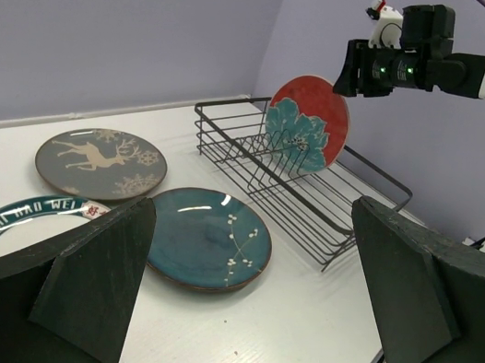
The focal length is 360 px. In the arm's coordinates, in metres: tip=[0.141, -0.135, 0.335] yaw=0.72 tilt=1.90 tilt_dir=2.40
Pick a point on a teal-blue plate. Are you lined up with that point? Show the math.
Teal-blue plate: at (212, 241)
Going straight down, the gripper lands: below the image
Offset right in the image ≈ 0.013 m
Offset up in the image ≈ 0.305 m
Image right, in the arm's axes = (cos(yaw), sin(yaw)) = (cos(0.72), sin(0.72)) = (0.752, 0.659)
Image up, in the arm's axes = (-sin(yaw), cos(yaw)) = (-0.659, 0.752)
Move = offset right × image right + offset up × image up = 0.013 × (0.752, 0.659) + 0.305 × (-0.659, 0.752) = (-0.191, 0.238) m
Goal = tip + move = (0.141, -0.135) + (-0.191, 0.238) = (-0.050, 0.103) m
Distance to move = √((-0.191)² + 0.238²) = 0.305 m
Lined up (within 0.02 m)? 0.305 ≥ 0.02, so no
